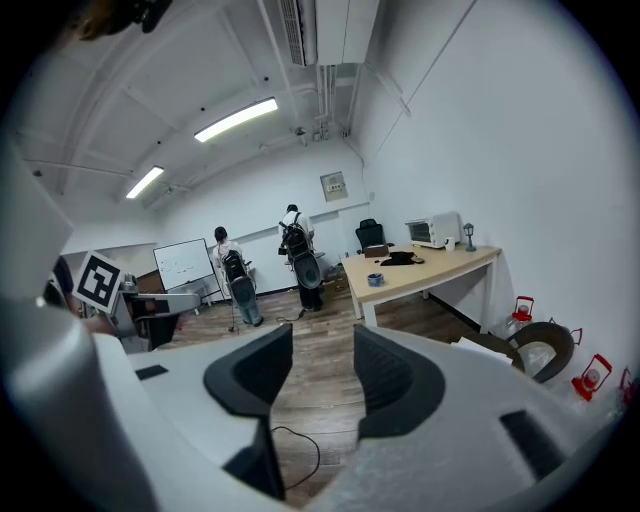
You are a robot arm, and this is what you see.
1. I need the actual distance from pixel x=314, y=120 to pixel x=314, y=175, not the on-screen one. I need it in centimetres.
Approx. 105.6 cm
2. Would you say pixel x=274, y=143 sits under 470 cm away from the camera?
Yes
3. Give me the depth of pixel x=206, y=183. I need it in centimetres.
Approx. 302.5 cm
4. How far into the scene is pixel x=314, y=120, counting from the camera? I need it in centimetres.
Approx. 222.7 cm
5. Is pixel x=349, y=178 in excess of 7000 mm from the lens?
No
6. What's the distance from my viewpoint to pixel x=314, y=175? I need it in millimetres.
Approx. 2892 mm
